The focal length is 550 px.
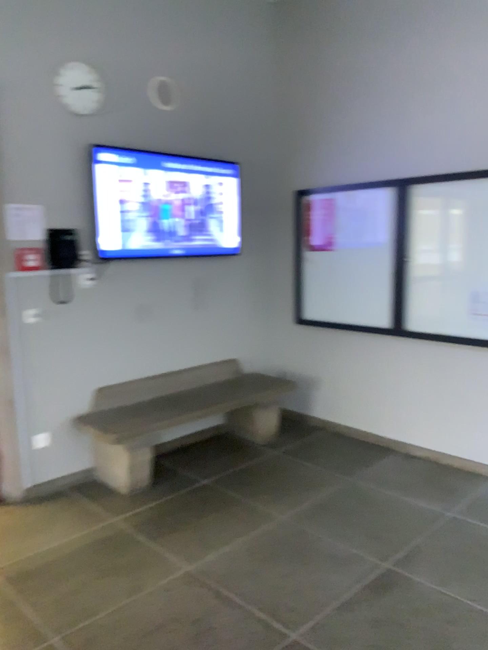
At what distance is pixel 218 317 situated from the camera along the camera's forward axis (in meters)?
4.46

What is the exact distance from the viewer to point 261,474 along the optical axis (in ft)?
12.1

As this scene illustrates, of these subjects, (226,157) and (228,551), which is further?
(226,157)

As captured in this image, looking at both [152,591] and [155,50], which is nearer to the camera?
[152,591]

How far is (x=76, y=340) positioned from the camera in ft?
11.8

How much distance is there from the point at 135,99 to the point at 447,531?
3291 mm

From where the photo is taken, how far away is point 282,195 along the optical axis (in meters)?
4.79

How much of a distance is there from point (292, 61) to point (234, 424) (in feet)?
9.89

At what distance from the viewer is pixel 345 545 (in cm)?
281

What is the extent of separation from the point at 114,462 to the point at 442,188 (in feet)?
9.21

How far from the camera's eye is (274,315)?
16.0 feet

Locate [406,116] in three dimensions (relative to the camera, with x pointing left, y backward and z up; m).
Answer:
(-1.14, -3.82, 1.40)

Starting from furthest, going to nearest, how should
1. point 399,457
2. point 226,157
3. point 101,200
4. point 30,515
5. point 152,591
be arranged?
point 226,157 → point 399,457 → point 101,200 → point 30,515 → point 152,591

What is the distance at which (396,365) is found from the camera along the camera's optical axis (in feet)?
13.5

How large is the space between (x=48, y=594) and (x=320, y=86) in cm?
390

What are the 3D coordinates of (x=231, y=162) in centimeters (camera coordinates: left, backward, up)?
(9, -435, 123)

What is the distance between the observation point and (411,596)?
7.94 feet

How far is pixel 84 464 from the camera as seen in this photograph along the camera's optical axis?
3.72 meters

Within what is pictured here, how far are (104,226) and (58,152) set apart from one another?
523mm

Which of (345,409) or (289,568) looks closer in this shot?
(289,568)

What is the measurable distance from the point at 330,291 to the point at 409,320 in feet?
2.44

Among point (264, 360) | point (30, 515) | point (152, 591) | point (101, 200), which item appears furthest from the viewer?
point (264, 360)

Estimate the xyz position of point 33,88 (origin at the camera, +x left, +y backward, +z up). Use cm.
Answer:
(124, -323, 135)
